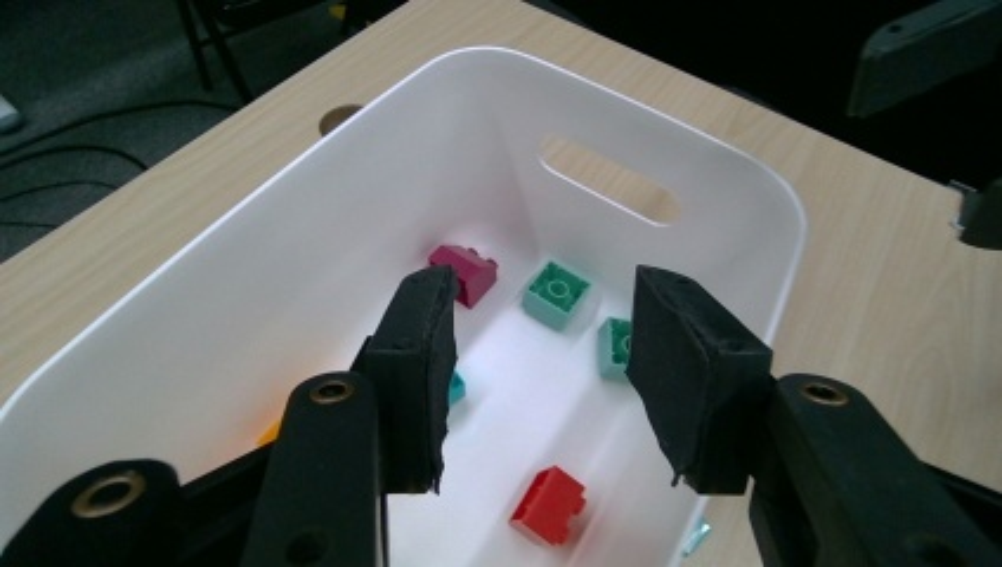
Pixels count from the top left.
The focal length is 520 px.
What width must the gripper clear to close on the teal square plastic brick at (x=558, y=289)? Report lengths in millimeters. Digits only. 31
